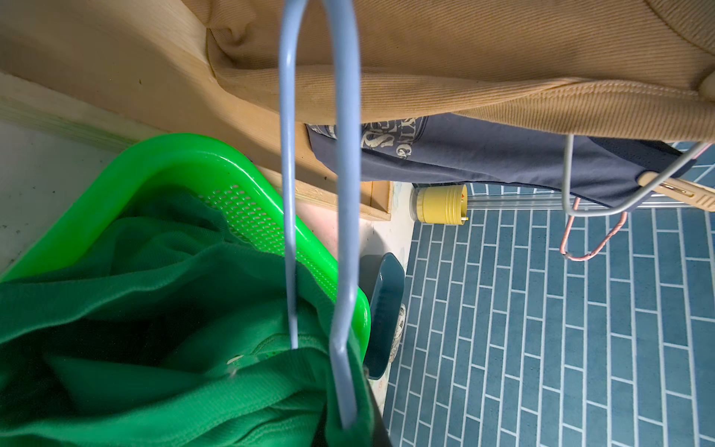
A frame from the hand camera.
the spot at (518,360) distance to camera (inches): 27.1
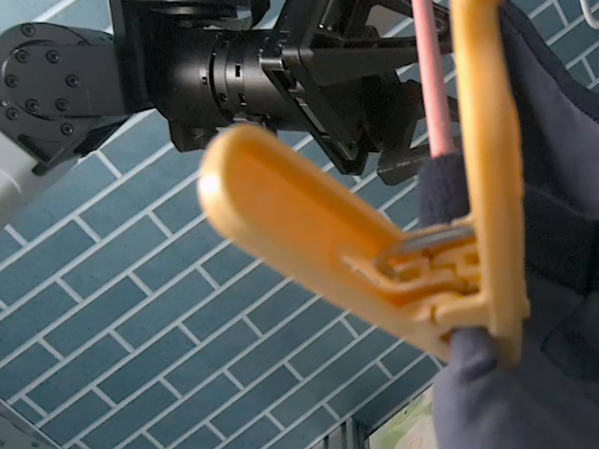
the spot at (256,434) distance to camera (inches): 31.2
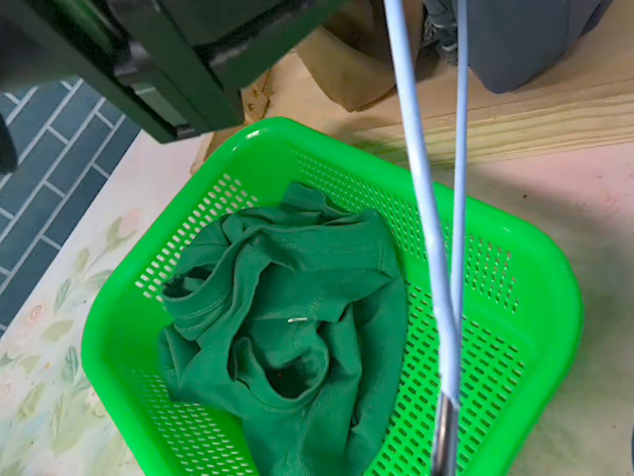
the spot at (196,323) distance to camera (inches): 17.8
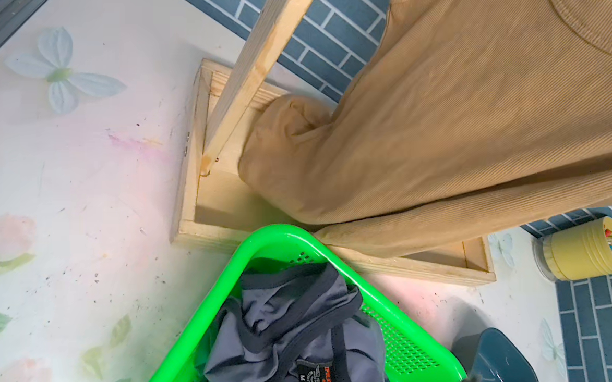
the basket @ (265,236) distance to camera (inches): 15.4
